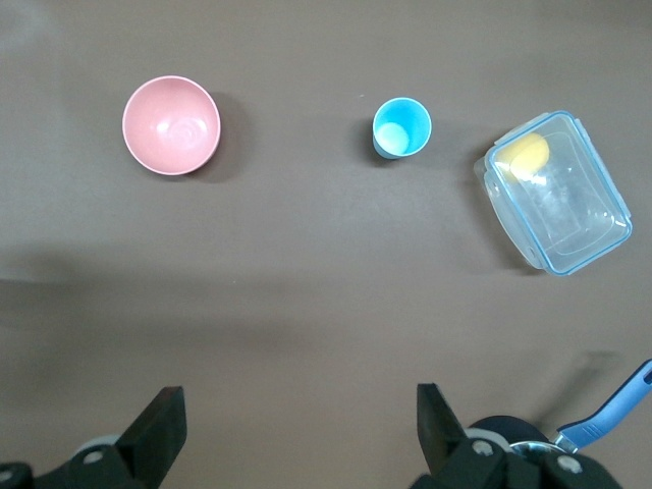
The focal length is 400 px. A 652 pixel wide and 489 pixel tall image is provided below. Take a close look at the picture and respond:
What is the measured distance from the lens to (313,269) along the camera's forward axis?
0.598m

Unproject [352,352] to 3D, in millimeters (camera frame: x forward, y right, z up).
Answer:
(606, 38, -164)

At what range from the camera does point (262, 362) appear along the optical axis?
23.79 inches

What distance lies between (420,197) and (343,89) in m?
0.198

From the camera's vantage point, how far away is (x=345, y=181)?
0.593m

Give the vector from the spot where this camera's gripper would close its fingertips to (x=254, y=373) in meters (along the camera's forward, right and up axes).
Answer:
(0.441, -0.103, -0.136)

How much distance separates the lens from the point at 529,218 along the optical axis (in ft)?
1.771

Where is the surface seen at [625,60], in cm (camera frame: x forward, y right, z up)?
(58.8, 44.6, 27.9)

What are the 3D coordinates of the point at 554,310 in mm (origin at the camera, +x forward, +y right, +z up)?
(606, 350, -99)

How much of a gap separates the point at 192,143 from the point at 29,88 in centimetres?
26.0

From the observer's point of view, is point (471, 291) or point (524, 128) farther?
point (471, 291)

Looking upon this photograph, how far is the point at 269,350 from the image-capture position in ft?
1.980

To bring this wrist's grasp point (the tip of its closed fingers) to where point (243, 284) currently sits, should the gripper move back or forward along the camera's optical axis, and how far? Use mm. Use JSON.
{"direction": "forward", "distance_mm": 434}

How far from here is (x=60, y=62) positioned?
579 millimetres

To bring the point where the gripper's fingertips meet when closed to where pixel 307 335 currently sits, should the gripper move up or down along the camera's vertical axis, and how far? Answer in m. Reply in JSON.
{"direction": "down", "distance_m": 0.077}

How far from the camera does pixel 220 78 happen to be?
58.3 cm

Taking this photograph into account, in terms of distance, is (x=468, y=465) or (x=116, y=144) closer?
(x=468, y=465)

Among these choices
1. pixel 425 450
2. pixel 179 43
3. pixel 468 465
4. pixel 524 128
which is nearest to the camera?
pixel 468 465

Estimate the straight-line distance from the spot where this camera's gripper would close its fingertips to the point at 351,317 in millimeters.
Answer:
444

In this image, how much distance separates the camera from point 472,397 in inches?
24.09

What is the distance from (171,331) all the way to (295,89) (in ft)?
1.352

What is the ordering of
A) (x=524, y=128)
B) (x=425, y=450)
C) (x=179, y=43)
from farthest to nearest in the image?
(x=179, y=43), (x=524, y=128), (x=425, y=450)

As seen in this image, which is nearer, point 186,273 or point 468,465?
point 468,465

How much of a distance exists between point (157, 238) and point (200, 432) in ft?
1.007

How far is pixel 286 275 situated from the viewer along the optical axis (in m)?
0.598

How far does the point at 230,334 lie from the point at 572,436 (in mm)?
511

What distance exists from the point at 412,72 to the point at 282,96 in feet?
0.644
